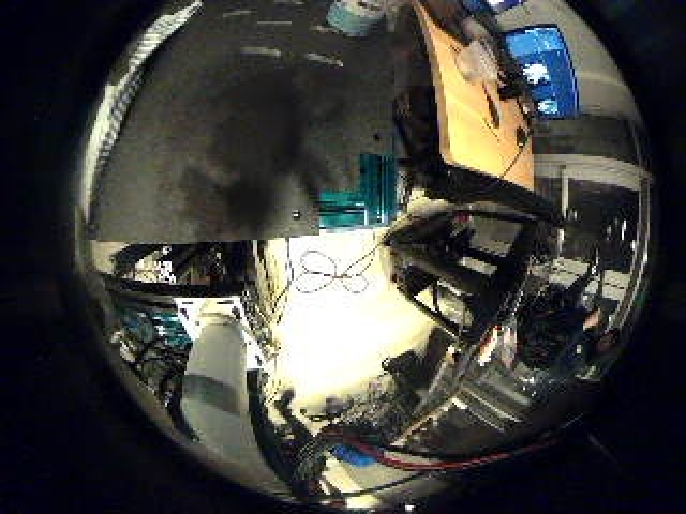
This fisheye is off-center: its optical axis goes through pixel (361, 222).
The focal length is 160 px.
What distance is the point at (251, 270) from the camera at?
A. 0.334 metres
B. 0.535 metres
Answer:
B
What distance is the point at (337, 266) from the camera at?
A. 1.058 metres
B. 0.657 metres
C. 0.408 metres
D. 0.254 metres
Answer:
A
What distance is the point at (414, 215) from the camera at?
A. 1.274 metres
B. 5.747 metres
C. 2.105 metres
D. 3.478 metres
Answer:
A
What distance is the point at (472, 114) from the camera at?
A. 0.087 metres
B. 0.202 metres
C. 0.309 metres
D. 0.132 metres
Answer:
C
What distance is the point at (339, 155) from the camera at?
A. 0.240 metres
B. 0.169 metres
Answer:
B
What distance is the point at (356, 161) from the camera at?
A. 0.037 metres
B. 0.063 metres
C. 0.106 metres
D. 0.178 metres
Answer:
D
